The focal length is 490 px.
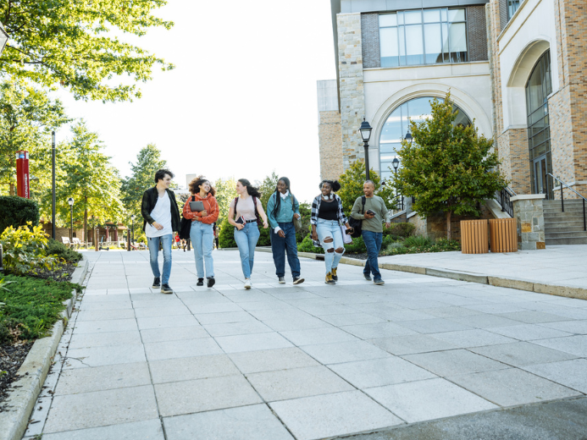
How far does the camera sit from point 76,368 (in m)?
3.75

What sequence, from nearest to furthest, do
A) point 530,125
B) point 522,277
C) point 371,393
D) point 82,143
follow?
1. point 371,393
2. point 522,277
3. point 530,125
4. point 82,143

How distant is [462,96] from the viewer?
2741 cm

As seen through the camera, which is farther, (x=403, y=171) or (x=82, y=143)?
(x=82, y=143)

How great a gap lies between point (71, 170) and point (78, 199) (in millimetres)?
2376

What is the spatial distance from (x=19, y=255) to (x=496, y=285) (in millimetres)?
7779

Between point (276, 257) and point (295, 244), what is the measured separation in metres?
0.43

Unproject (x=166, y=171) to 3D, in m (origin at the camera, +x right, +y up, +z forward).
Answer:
(-1.99, 0.76, 7.66)

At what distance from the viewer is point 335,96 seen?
4136 centimetres

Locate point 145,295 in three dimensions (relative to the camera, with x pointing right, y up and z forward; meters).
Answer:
(-2.24, -1.15, 7.40)

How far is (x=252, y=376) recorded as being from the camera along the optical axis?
11.3ft

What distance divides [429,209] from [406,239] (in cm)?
146

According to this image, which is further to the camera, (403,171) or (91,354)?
(403,171)

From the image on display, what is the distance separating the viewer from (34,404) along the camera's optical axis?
2.97 metres

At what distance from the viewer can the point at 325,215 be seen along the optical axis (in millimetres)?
8508

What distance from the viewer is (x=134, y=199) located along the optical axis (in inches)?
1949

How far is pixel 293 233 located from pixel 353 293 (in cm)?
167

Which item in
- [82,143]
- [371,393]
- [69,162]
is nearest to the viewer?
[371,393]

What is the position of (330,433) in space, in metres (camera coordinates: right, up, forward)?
(0.19, -1.10, 2.49)

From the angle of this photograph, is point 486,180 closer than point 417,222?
Yes

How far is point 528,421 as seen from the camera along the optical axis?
8.44 ft

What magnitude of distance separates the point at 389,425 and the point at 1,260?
685 cm

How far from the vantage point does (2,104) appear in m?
25.8
